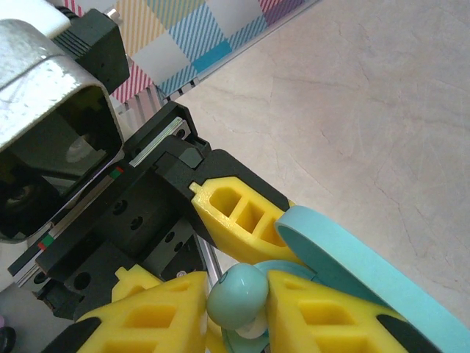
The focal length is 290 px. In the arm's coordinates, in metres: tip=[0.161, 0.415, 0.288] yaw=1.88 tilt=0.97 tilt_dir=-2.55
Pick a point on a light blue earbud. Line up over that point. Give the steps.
Light blue earbud: at (237, 297)
Where the gripper would land: (236, 286)
Offset right in the image ≈ 0.006 m
Offset up in the image ≈ -0.004 m
Image right, in the arm's axes = (cos(yaw), sin(yaw)) = (cos(1.88), sin(1.88)) = (-0.304, 0.953)
Image up, in the arm's axes = (-sin(yaw), cos(yaw)) = (-0.953, -0.304)
Move = offset right × image right + offset up × image up = 0.006 × (-0.304, 0.953) + (-0.004) × (-0.953, -0.304) = (0.002, 0.007) m
Goal = tip + move = (0.161, 0.415) + (0.002, 0.007) = (0.163, 0.422) m
Length of the move = √(0.002² + 0.007²) = 0.007 m
Lined up before moving (within 0.02 m)? 0.007 < 0.02, so yes
